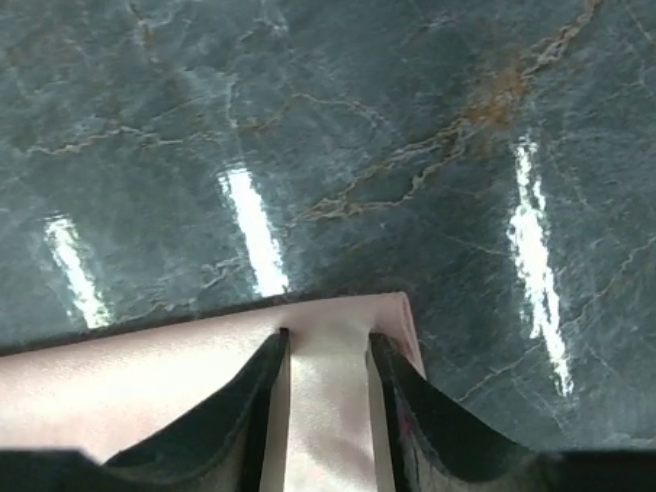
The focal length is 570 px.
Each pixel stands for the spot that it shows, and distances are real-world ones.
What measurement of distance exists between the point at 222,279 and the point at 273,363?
0.133ft

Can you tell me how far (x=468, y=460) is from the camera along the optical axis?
2.81 inches

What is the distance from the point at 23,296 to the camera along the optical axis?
170 mm

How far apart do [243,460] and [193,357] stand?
8.8 centimetres

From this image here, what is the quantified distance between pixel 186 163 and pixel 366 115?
0.05m

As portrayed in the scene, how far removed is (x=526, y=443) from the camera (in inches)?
5.97

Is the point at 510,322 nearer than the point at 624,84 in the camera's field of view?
No

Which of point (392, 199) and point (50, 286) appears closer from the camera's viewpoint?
point (392, 199)

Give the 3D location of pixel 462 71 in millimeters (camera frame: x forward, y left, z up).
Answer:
(129, -30, 39)

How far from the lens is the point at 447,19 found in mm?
126

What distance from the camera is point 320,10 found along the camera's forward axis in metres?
0.13

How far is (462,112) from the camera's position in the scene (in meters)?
0.13

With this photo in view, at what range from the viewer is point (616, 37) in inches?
4.75

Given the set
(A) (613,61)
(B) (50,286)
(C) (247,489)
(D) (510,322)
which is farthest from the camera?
(B) (50,286)

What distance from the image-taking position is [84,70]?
14.6cm

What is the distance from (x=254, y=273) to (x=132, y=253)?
0.117 feet

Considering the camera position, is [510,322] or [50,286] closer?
[510,322]

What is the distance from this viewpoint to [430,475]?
0.06 meters

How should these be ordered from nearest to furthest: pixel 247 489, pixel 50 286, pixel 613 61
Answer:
pixel 247 489 < pixel 613 61 < pixel 50 286

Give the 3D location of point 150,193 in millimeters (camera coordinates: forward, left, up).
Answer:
(152, 47, 14)

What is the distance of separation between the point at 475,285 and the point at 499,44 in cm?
5.7

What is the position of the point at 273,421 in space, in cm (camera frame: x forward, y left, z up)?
(10.7, 1.0, -3.4)

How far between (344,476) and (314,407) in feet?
0.08
